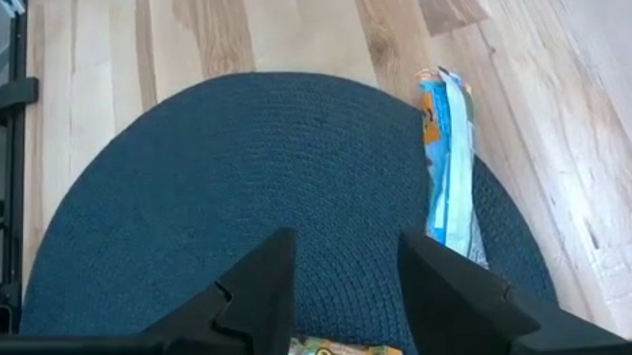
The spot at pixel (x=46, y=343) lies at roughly 35 millimetres from the camera.
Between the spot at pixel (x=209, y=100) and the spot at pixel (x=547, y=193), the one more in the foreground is the spot at pixel (x=547, y=193).
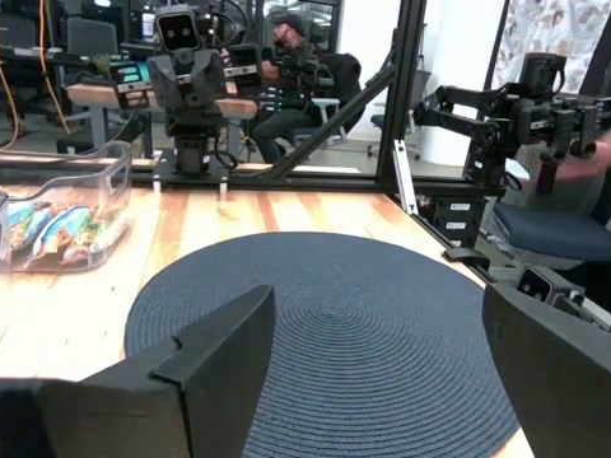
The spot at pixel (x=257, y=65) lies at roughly 555 millimetres from the camera.
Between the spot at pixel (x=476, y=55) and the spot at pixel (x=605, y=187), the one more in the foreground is the spot at pixel (x=605, y=187).
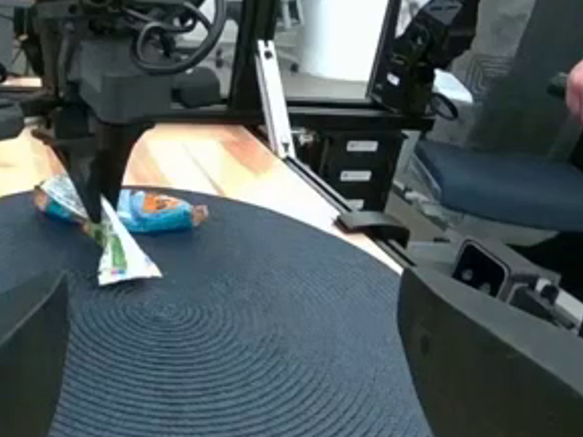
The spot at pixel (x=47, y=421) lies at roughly 93 millimetres from the camera.
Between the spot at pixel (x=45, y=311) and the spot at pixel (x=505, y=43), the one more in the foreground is the spot at pixel (x=45, y=311).
